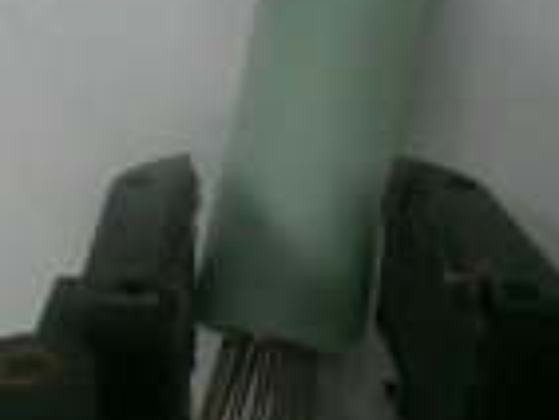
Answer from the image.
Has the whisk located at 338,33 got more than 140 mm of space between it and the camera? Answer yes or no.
No
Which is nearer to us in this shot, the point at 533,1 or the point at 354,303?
point at 354,303
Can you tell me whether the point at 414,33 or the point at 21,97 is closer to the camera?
point at 414,33
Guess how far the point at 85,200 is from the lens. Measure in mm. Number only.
131
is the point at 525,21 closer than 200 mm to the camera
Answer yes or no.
Yes
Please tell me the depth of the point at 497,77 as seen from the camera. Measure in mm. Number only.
129
